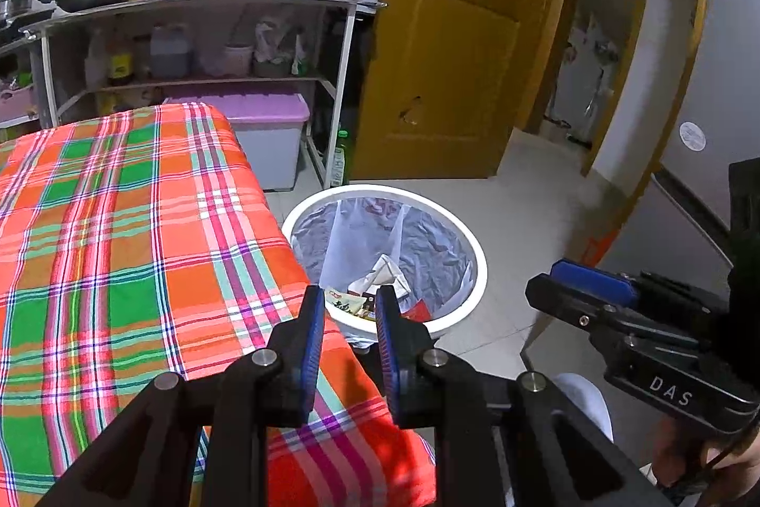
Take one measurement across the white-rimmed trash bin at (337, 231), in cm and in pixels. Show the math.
True size ≈ 24.1 cm
Opposite edges: (295, 207), (483, 293)
Size in pixels = sqrt((483 - 295)^2 + (293 - 207)^2) = 207 px
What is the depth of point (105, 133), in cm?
39.1
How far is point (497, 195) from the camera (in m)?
1.496
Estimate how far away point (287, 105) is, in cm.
108.7
